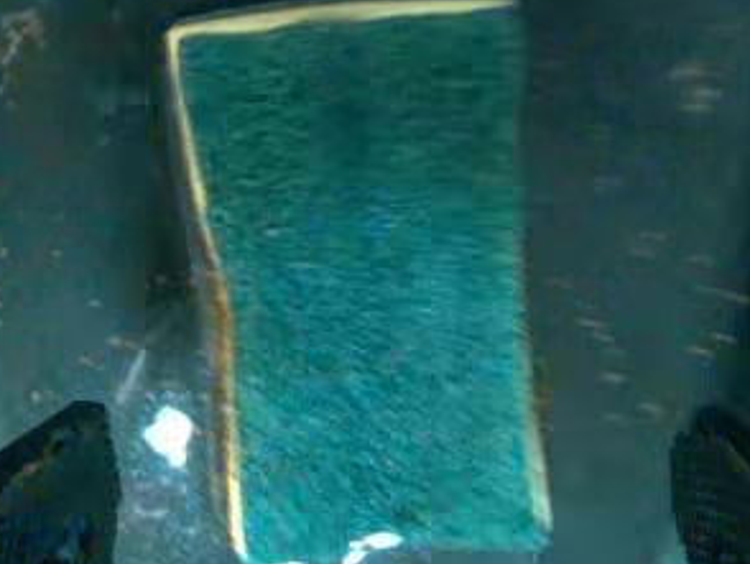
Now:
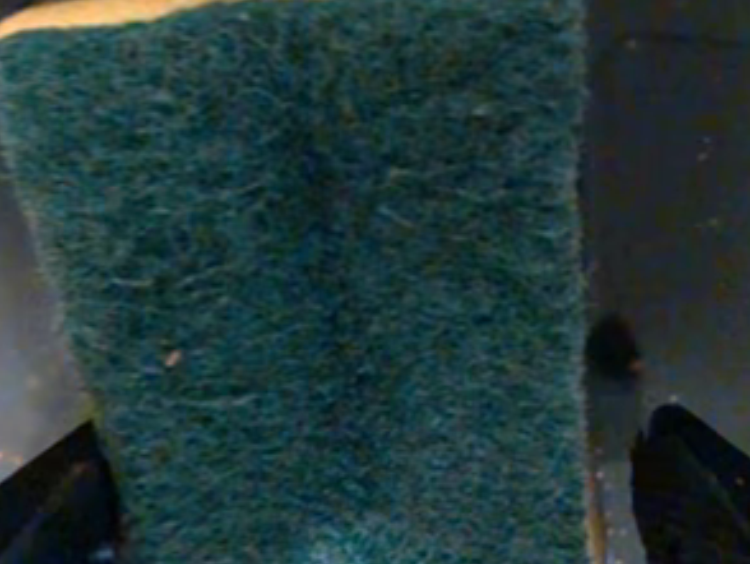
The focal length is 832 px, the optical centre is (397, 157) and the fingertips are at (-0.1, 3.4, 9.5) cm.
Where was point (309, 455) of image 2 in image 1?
[348, 310]
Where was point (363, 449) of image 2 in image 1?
[381, 308]
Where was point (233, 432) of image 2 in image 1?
[304, 287]
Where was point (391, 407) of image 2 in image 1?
[401, 278]
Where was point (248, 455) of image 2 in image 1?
[311, 304]
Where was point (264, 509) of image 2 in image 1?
[320, 343]
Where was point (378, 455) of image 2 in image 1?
[391, 312]
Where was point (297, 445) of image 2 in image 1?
[340, 301]
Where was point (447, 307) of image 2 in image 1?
[437, 208]
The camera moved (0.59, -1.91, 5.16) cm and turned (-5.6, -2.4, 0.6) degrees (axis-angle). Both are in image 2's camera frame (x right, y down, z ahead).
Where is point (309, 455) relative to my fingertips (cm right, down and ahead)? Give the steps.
Same point in image 1: (348, 310)
Lens distortion: small
With the camera's turn undone = (348, 310) rotated by (5.6, 2.4, -0.6) degrees = (385, 227)
Shift in y = 227 - 455 = -228 px
Pixels from centre = 227 - 157 = 70 px
Depth = (focal length * move down - pixels from centre * move ahead) / shift = (832 * (-1.91) - 70 * 5.16) / (-228) = (-1589.12 - 361.2) / (-228) = -1950.32 / (-228) = 8.6 cm
Right of the camera = (x - centre x) * depth / focal length = (309 - 397) * 8.6 / 832 = -0.9 cm
Down from the camera = (y - centre y) * depth / focal length = (455 - 157) * 8.6 / 832 = 3.1 cm
Offset = (right, down, depth) - fingertips = (-0.9, 3.1, 8.6) - (-0.1, 3.4, 9.5) = (-0.8, -0.3, -0.9) cm
If I closed now, would that point be between the fingertips? yes
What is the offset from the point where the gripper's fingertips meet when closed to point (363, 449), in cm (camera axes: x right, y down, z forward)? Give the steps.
Same point in image 1: (381, 308)
Lens distortion: small
With the camera's turn undone = (381, 308) rotated by (5.6, 2.4, -0.6) degrees = (417, 225)
Shift in y = 225 - 449 = -224 px
Pixels from centre = 225 - 157 = 68 px
Depth = (focal length * move down - pixels from centre * move ahead) / shift = (832 * (-1.91) - 68 * 5.16) / (-224) = (-1589.12 - 350.88) / (-224) = -1940 / (-224) = 8.7 cm
Right of the camera = (x - centre x) * depth / focal length = (363 - 397) * 8.7 / 832 = -0.4 cm
Down from the camera = (y - centre y) * depth / focal length = (449 - 157) * 8.7 / 832 = 3.1 cm
Offset = (right, down, depth) - fingertips = (-0.4, 3.1, 8.7) - (-0.1, 3.4, 9.5) = (-0.3, -0.3, -0.8) cm
If I closed now, would that point be between the fingertips? yes
